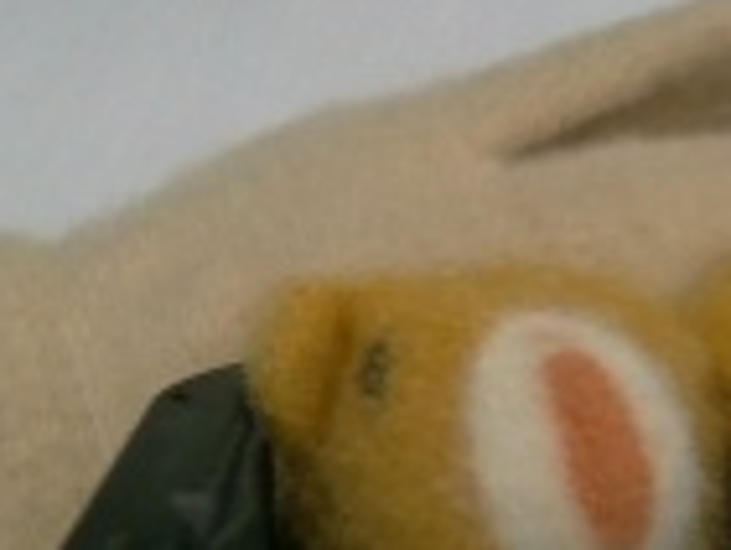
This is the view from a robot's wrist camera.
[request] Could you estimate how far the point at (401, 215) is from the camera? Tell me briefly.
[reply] Approximately 12.6cm.
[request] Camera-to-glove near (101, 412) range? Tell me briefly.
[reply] Looks like 10.9cm.
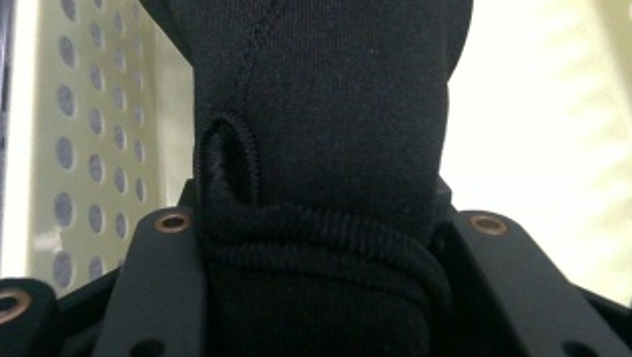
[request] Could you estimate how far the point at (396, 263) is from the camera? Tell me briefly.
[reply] Approximately 6.6cm.
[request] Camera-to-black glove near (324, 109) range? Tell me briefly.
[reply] Looks like 6.6cm.
